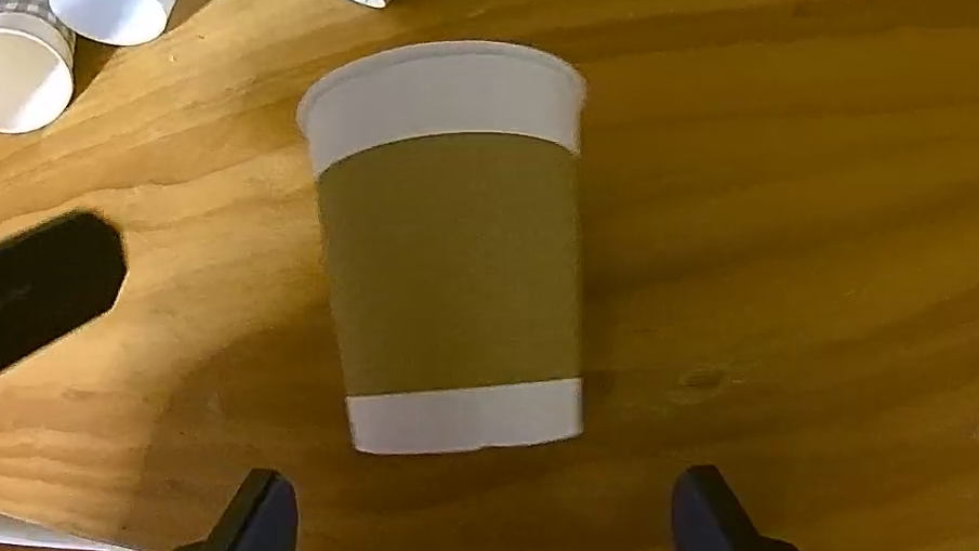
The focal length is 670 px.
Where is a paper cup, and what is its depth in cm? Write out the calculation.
Location: (442, 152)
Edge pixels: (440, 43), (440, 451)
Size in the image = 451 - 43 = 408 px
Real size ~ 8.5 cm
Distance = focal length * real size / size in the image = 670 * 8.5 / 408 = 14.0 cm
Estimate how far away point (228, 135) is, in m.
0.238
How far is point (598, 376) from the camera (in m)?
0.176
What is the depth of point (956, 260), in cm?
15.0
